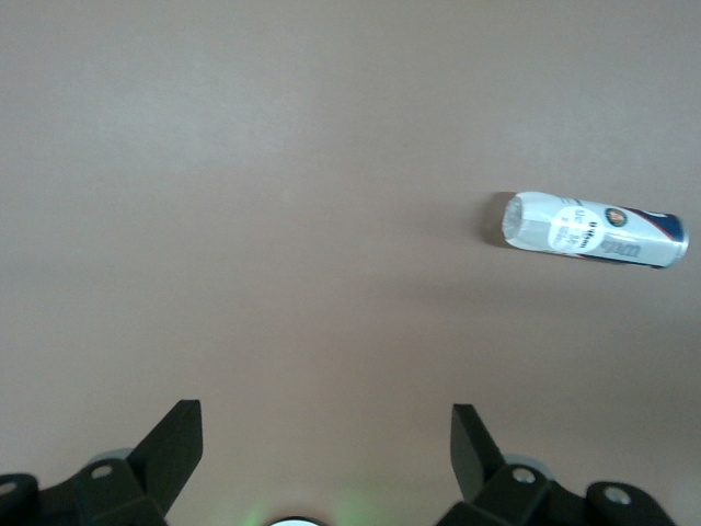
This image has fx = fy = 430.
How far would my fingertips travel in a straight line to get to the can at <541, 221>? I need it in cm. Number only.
44.9
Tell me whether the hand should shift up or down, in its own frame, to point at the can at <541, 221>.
up
